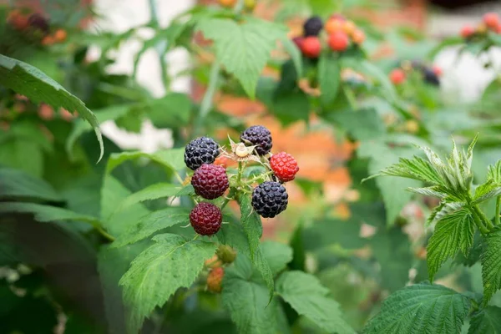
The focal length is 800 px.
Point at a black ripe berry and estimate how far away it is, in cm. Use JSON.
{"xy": [270, 199], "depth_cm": 27.6}
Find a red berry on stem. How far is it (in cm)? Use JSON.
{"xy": [205, 219], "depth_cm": 28.0}
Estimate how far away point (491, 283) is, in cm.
27.2
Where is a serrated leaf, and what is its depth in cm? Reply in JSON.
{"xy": [255, 240], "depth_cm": 27.6}
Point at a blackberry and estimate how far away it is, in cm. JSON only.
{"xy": [210, 181], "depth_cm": 27.6}
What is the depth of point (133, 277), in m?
0.27
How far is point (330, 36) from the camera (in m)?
0.43
